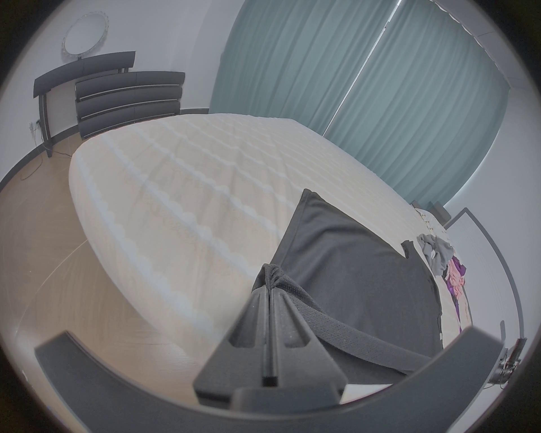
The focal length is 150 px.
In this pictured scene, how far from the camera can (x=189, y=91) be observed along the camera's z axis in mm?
1324

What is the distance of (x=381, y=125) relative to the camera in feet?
3.54

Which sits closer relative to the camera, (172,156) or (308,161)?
(172,156)

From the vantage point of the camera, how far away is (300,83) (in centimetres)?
119.8

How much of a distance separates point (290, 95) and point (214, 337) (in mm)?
1911

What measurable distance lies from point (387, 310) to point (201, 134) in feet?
1.84

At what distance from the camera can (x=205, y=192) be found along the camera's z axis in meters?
0.22

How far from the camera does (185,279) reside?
0.436ft

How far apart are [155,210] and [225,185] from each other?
119 millimetres

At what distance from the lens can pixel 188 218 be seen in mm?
177

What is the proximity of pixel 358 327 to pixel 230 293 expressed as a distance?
174 millimetres

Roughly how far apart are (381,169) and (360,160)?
0.835ft

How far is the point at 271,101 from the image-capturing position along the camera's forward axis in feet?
4.71

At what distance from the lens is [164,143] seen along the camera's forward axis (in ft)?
0.84

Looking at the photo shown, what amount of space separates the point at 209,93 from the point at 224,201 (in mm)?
2298

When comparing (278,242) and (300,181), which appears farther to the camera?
(300,181)

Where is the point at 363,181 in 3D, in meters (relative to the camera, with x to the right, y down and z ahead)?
(0.493, -0.187, 0.675)

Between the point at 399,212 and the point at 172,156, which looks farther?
the point at 399,212

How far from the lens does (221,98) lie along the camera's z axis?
1648 mm

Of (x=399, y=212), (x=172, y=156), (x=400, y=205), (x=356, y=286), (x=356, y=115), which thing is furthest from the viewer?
(x=356, y=115)

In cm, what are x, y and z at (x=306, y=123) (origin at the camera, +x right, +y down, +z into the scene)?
(41.7, -102.4, 141.7)

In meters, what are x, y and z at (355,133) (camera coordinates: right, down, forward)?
(0.889, -0.858, 1.248)

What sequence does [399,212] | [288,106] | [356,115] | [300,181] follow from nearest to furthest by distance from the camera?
[300,181] < [399,212] < [356,115] < [288,106]
